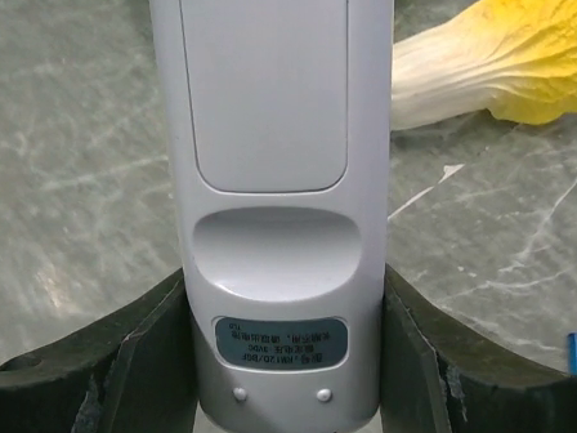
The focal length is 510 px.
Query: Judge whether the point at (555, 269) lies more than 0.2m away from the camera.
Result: Yes.
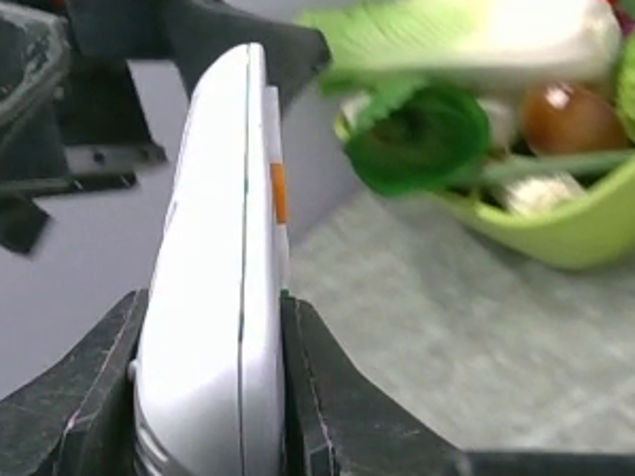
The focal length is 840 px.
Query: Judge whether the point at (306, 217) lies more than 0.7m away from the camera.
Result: Yes.
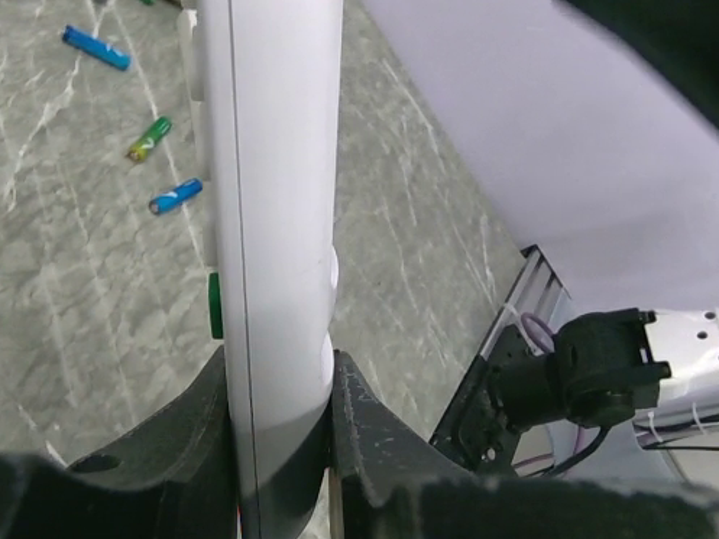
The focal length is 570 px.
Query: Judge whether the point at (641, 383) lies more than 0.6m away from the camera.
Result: No.
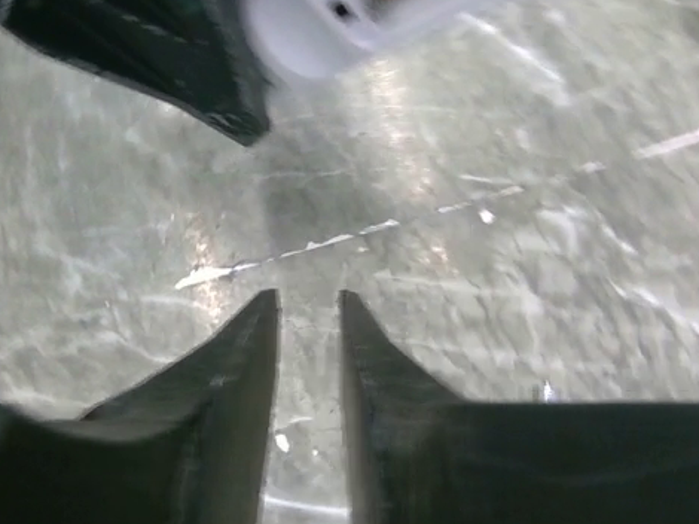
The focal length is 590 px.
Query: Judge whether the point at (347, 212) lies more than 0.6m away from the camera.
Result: No.
